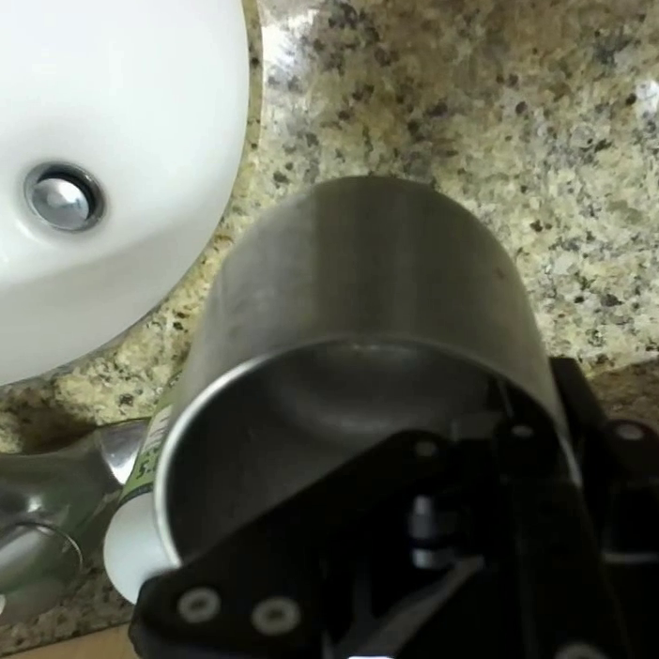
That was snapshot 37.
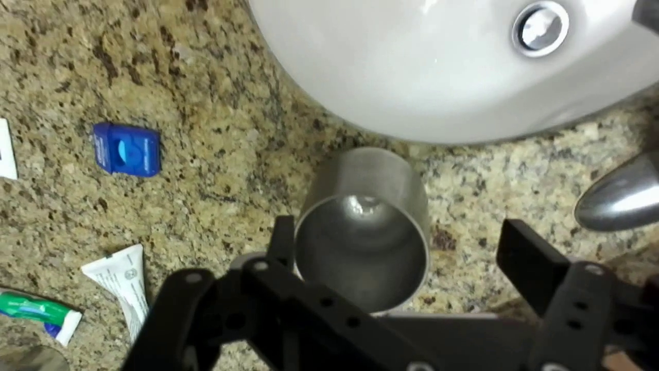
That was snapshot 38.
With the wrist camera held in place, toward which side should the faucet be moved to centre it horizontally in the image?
left
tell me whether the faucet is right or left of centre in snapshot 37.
left
